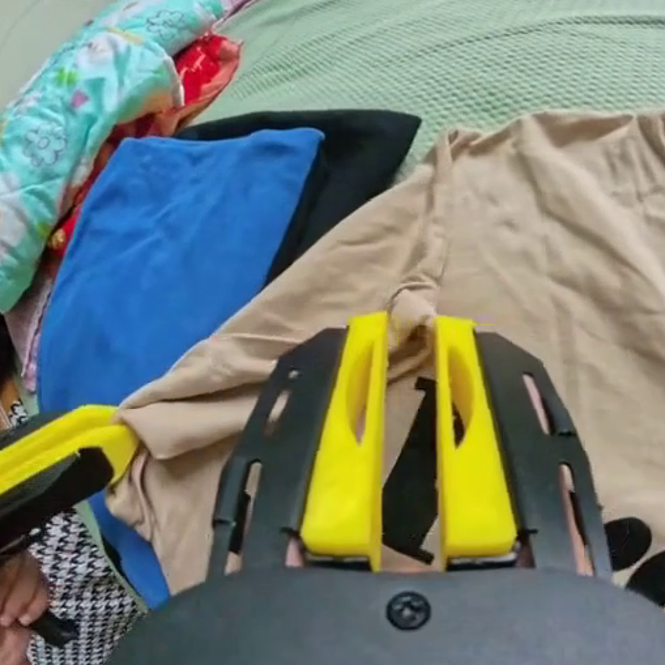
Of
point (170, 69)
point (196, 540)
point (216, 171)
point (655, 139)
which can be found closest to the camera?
point (655, 139)

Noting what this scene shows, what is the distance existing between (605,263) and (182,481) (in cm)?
24.5

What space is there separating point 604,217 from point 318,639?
7.36 inches

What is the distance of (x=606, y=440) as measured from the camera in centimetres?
11.7

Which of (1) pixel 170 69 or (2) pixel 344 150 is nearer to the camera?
(2) pixel 344 150

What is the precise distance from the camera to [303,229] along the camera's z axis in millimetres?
202

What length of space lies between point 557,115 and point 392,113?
9.5 cm

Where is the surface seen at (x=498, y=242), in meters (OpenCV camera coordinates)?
(0.079, -0.045, 0.160)

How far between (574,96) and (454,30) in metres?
0.13

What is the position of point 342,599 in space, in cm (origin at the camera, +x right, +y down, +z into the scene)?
(-0.1, 4.0, 4.7)

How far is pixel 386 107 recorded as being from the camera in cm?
23.3

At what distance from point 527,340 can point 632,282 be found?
5.6 cm

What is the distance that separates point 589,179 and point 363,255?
12.2 centimetres

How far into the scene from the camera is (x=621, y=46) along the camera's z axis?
0.15 metres

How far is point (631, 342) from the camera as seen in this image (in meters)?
0.12

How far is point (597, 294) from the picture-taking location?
130 millimetres

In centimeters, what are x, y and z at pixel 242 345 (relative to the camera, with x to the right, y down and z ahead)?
(-4.5, 0.6, 18.2)

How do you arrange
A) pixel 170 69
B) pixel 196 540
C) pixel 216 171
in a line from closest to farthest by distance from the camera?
pixel 196 540 < pixel 216 171 < pixel 170 69

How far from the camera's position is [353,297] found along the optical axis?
0.18 m

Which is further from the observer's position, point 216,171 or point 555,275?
point 216,171

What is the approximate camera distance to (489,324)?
155 millimetres

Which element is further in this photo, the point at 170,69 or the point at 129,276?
the point at 170,69

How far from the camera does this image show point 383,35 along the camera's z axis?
0.27 m
